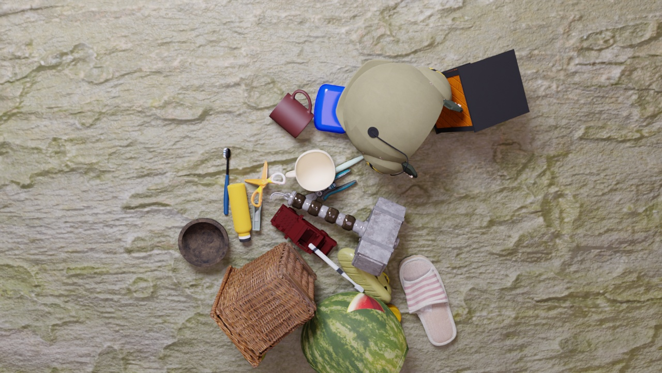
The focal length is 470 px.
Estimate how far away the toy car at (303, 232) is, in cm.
118.6
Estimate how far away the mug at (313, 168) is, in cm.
114.3
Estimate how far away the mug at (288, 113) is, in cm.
112.5
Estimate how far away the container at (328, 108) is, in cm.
114.4
